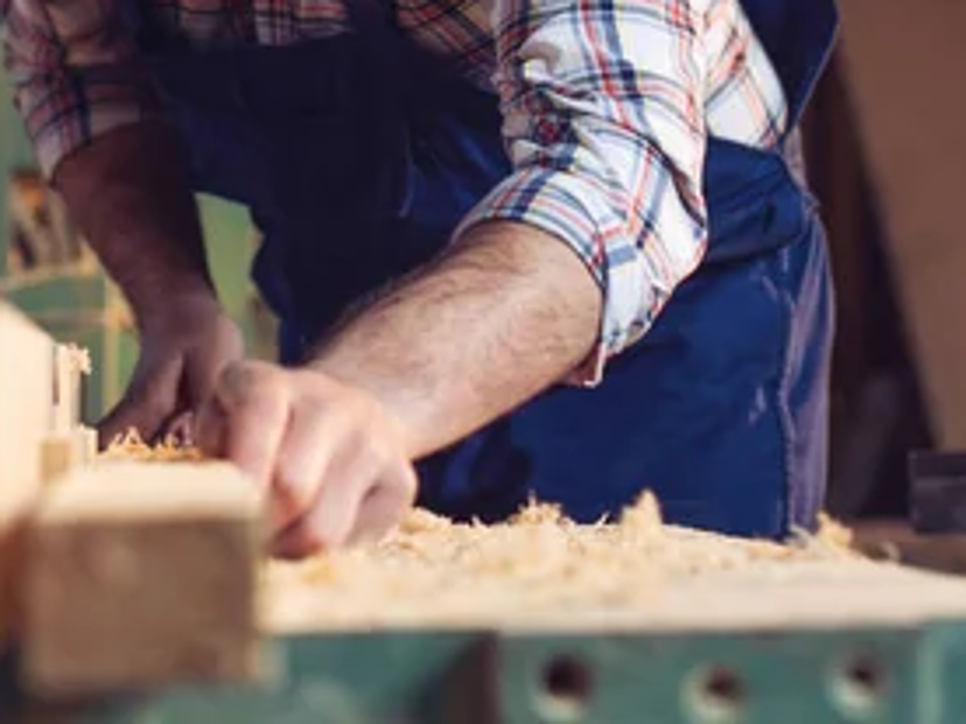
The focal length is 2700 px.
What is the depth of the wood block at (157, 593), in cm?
93.0
